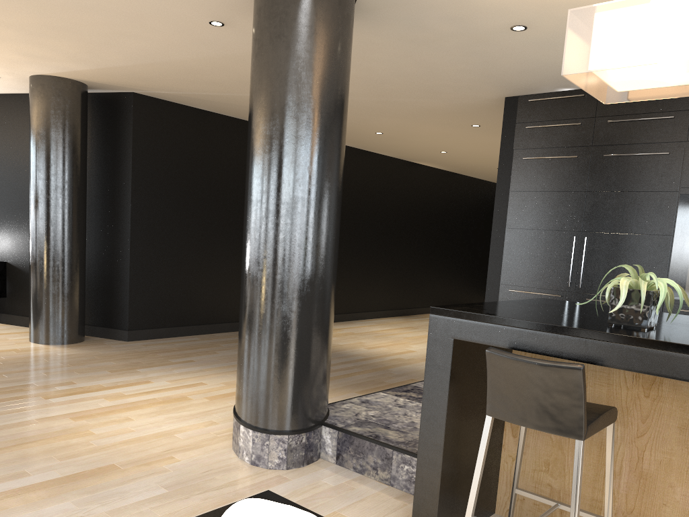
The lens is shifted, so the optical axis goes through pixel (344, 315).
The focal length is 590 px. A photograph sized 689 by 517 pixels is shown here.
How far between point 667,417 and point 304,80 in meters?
2.36

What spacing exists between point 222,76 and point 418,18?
2.40 m

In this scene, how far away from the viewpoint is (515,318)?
7.56 ft

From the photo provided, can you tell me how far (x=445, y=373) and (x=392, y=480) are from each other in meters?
1.02

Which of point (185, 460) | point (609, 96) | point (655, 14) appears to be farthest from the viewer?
point (185, 460)

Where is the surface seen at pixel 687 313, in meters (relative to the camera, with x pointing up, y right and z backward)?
(0.02, 2.68, -4.64)

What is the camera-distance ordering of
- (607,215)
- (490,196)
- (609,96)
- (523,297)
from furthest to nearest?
(490,196)
(523,297)
(607,215)
(609,96)

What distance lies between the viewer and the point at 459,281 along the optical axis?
1220 centimetres

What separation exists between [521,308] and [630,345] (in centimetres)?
72

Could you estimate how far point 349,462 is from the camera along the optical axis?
3446 mm

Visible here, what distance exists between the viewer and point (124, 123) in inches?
255

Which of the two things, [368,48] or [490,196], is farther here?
[490,196]

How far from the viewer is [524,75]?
4830mm

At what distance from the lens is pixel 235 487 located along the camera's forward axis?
3116 mm

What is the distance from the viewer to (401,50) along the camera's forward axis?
4.40 metres

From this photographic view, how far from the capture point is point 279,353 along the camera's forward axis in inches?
130

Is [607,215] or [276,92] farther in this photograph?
[607,215]

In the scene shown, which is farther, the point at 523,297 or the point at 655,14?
the point at 523,297

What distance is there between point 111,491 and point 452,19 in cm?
339

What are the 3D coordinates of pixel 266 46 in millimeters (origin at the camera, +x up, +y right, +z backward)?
(1439, -415, -3175)

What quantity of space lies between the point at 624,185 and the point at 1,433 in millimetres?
4916

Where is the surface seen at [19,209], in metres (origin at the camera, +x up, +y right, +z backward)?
(1.27, -3.87, -7.07)

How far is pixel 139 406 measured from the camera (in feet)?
14.4
